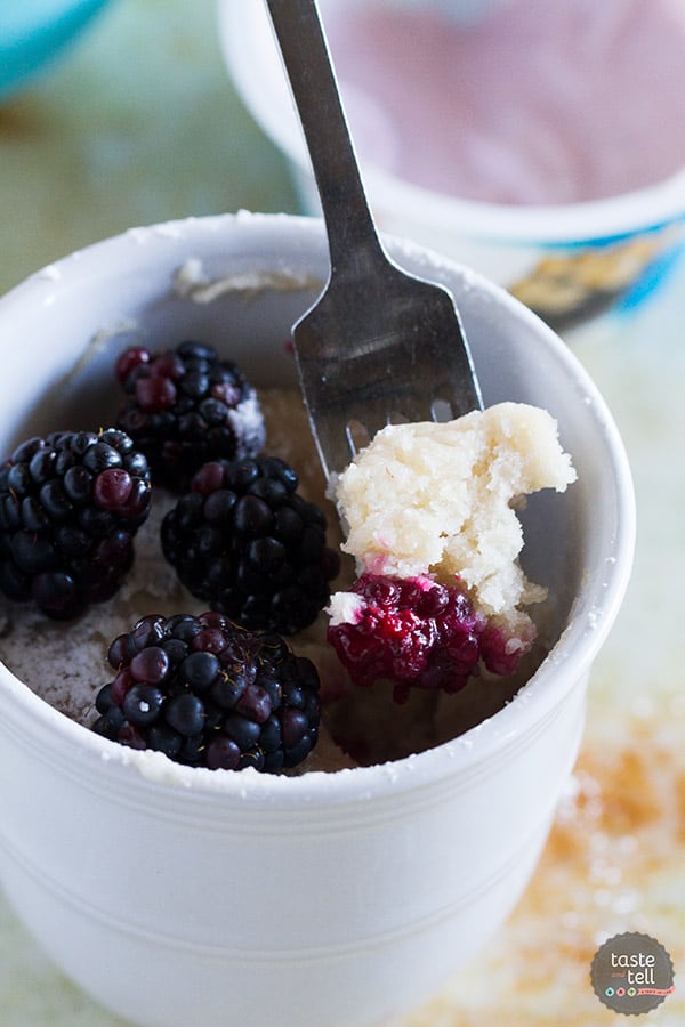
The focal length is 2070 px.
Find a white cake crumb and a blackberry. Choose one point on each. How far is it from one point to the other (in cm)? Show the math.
White cake crumb: at (453, 501), depth ≈ 28.4 cm
Blackberry: at (209, 694), depth ≈ 26.4 cm
Difference across the image ≈ 4.1 cm
Depth difference = 28.4 - 26.4 = 2.0 cm
Straight-line distance = √(difference across the image² + depth difference²) = √(4.1² + 2.0²) = 4.6 cm
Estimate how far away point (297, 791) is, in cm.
25.1
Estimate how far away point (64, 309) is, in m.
0.305
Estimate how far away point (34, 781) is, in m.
0.266
